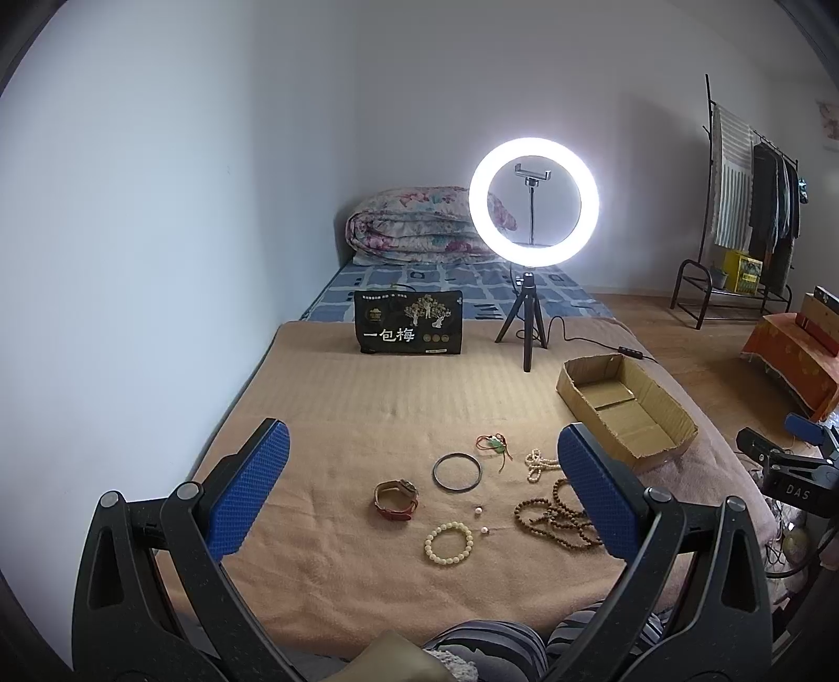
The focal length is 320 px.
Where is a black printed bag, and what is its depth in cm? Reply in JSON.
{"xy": [409, 322], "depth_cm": 70.5}
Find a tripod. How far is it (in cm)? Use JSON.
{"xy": [531, 209], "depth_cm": 58.1}
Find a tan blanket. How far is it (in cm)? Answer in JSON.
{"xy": [340, 419], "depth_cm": 53.7}
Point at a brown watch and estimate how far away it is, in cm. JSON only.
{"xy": [397, 500], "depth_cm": 39.6}
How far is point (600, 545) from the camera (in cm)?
30.0
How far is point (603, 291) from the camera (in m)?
1.985
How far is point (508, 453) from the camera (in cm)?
46.3
